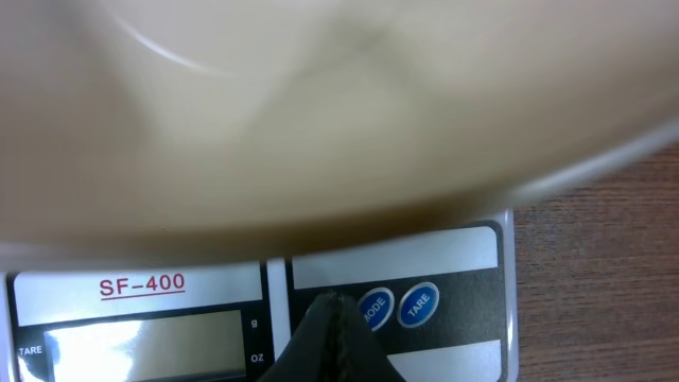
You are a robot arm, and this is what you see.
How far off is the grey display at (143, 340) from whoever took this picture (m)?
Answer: 0.096
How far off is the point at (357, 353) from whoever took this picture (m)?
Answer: 0.063
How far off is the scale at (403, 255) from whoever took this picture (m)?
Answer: 0.105
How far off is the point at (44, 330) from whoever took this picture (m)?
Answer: 0.092
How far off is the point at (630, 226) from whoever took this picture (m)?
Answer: 0.141
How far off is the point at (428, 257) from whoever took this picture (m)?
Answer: 0.106
